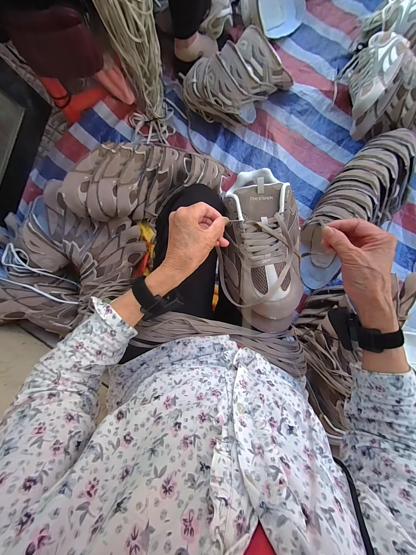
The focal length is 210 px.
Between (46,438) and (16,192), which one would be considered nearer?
(46,438)

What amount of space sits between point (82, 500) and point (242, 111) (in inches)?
40.30

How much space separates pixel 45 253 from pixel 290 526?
2.553ft

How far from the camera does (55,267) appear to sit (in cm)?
67.7

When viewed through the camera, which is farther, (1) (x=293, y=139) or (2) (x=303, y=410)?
(1) (x=293, y=139)

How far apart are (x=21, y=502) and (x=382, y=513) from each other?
311 mm

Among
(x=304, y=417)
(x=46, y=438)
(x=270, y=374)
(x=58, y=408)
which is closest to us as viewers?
(x=46, y=438)

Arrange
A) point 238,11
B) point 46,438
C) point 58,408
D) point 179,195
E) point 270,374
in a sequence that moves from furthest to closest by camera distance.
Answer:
point 238,11, point 179,195, point 270,374, point 58,408, point 46,438

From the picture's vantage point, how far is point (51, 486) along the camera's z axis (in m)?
0.175

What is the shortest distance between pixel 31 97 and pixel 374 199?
3.844 feet

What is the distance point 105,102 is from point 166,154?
0.349 meters

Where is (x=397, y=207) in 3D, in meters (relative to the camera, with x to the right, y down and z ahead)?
(0.638, -0.236, 0.719)

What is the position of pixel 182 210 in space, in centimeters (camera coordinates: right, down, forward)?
(-3.5, -9.3, 29.5)

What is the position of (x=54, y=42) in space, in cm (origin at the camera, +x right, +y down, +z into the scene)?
(-39.2, -59.9, 54.4)

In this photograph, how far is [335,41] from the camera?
80.5 centimetres

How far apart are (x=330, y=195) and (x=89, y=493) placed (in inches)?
33.59

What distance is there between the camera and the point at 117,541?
14.1 centimetres

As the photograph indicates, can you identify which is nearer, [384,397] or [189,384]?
[189,384]

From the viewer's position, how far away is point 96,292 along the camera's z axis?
66.1 centimetres

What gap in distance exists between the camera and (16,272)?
65.4 centimetres

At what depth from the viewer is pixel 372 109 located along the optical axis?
0.685m

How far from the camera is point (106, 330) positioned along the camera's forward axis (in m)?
0.282

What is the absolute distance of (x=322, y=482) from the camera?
0.661 ft
